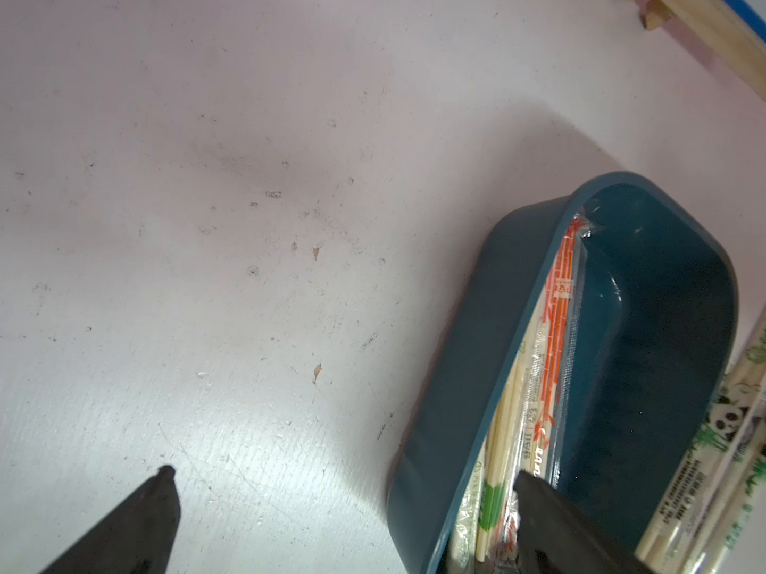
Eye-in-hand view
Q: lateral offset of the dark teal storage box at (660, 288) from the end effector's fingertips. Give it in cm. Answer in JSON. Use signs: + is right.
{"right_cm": 21.9}

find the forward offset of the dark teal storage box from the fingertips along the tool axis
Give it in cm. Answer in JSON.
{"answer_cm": 15.7}

